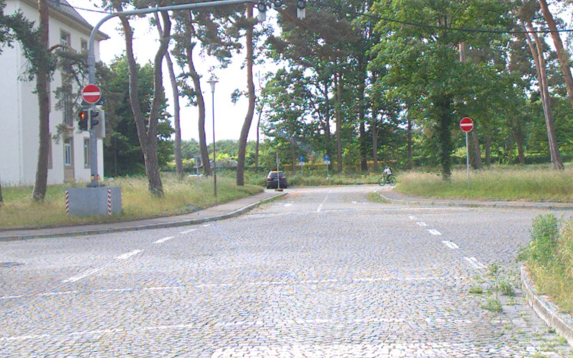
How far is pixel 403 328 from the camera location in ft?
26.3

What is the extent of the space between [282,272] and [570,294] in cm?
516

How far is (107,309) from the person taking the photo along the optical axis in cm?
998

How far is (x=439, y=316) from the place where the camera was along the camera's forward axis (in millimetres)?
8593

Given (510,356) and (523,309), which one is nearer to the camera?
(510,356)

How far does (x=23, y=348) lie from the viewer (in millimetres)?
8026

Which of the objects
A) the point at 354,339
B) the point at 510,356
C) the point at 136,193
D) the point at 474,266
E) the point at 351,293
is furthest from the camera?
the point at 136,193

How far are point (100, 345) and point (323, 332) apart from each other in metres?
2.03

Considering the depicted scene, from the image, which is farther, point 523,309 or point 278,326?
point 523,309

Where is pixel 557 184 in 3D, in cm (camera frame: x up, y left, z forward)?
(-20, -1024, 3113)

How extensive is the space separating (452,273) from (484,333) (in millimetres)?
3943

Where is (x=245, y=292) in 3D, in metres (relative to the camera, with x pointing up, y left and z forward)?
(-1.35, 0.51, 10.67)

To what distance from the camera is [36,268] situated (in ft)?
49.5

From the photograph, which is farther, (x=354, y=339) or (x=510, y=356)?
(x=354, y=339)

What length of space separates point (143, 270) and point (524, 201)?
21.0m

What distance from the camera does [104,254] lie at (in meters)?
16.8

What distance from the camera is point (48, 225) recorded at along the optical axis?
2577cm

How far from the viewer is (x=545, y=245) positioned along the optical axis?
10126 millimetres

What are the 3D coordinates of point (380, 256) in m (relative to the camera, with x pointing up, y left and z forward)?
(-1.25, -1.58, 14.18)

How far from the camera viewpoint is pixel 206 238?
19596 mm

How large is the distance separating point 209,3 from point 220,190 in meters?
12.5

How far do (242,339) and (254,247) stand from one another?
892 cm

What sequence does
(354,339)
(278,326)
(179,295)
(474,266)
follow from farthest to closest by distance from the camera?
(474,266), (179,295), (278,326), (354,339)
